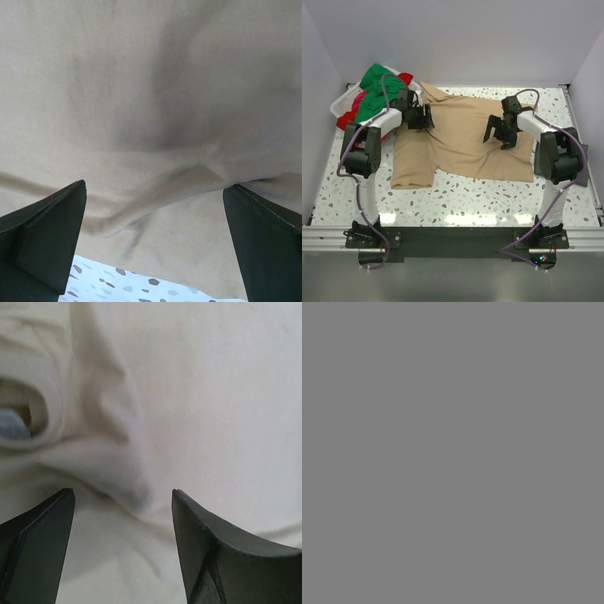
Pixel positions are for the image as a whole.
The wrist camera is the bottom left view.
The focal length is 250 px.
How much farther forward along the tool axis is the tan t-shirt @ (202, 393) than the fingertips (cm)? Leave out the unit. 7.5
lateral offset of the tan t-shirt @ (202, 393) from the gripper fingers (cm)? right by 5.8
